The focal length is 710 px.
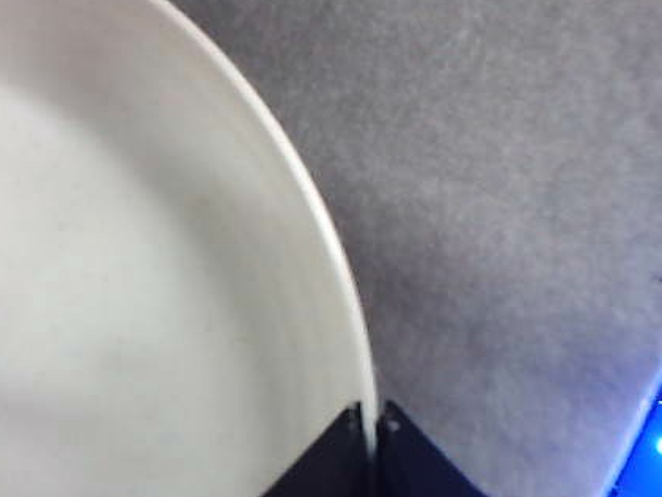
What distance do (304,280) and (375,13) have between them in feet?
0.27

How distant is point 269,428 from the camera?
161mm

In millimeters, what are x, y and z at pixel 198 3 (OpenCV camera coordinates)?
(-35, -65, 196)

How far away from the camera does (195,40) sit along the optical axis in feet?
0.46

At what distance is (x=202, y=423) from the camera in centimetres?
16.8

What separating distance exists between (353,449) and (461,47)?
118 mm

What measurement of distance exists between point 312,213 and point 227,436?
0.06 meters

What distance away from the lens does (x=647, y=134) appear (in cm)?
17.6

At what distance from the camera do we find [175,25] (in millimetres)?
140

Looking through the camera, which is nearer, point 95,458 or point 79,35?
point 79,35

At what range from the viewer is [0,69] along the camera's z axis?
0.17 m

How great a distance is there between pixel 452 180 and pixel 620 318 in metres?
0.05

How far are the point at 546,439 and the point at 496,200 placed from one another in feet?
0.20

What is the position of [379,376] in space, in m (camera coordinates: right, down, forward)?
(0.012, 0.032, 0.177)

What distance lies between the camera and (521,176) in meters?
0.18

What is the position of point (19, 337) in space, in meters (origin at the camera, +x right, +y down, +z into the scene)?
(-0.075, 0.022, 0.177)

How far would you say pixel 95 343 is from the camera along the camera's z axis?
0.17 metres

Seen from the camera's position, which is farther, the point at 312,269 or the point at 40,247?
the point at 40,247

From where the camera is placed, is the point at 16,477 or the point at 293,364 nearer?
the point at 293,364

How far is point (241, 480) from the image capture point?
0.16 metres

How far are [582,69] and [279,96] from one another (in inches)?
3.07
